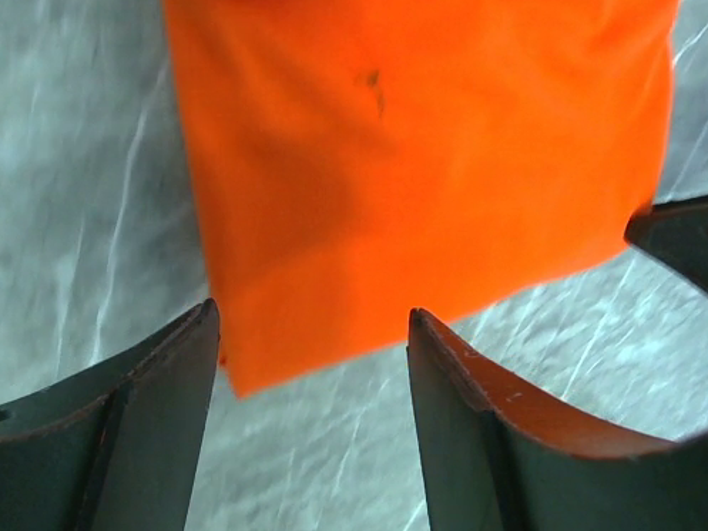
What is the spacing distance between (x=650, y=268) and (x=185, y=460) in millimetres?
320

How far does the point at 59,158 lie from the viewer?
0.504ft

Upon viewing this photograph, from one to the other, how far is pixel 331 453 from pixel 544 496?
21.9 centimetres

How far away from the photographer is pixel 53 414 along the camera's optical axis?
7.6cm

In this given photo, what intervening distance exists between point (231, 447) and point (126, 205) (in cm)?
11.3

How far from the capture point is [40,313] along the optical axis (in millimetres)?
168

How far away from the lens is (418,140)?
19.3 cm

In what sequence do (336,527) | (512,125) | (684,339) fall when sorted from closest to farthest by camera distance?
(512,125) → (336,527) → (684,339)

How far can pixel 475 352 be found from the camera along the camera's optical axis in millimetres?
112

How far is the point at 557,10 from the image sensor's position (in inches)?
7.99

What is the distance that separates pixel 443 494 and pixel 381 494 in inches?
8.11

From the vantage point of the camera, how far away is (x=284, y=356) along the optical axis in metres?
0.200

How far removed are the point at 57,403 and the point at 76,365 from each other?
111 mm

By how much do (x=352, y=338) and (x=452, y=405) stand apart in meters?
0.117

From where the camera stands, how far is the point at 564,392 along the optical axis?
0.353m

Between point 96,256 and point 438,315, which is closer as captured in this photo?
point 96,256

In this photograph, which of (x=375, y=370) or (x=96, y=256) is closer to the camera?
(x=96, y=256)

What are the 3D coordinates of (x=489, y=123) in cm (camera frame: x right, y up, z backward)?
(5.0, 5.3, -20.8)

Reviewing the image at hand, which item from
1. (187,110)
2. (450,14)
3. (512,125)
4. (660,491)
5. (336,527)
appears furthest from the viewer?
(336,527)

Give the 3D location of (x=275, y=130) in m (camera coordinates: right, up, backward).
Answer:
(-0.024, 0.041, -0.168)

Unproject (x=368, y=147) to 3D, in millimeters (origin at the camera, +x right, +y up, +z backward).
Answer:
(5, 39, -185)

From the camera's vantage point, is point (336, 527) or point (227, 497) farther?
point (336, 527)

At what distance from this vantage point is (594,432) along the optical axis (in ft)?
0.234
